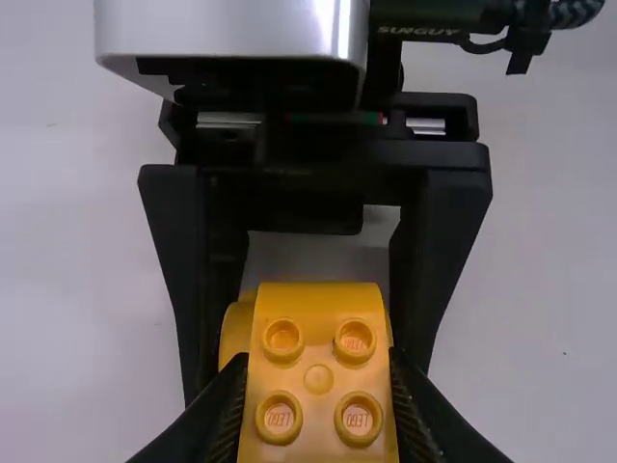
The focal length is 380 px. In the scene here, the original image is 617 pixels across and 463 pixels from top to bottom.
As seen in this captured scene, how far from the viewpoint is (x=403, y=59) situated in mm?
276

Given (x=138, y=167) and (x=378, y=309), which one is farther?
(x=138, y=167)

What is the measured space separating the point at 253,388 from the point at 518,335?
119 millimetres

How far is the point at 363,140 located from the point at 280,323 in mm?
57

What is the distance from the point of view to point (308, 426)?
80mm

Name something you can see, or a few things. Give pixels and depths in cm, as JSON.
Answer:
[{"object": "studded yellow block", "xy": [318, 424], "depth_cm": 8.0}]

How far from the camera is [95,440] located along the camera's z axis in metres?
0.128

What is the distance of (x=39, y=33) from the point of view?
291 millimetres

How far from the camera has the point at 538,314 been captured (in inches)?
6.22

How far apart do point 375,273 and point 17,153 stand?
0.686ft

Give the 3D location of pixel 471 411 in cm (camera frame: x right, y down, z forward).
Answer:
(5.6, 6.4, 13.5)

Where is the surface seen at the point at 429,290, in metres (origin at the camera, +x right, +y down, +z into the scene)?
(0.033, 0.016, 0.109)

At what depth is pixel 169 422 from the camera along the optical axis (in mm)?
131

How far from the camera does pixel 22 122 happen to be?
227 millimetres

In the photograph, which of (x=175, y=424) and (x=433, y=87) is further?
(x=433, y=87)

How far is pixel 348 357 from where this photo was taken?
0.085m

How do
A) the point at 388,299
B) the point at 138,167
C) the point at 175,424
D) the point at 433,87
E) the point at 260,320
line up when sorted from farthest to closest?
the point at 433,87, the point at 138,167, the point at 388,299, the point at 260,320, the point at 175,424

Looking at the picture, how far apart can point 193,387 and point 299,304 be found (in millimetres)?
48
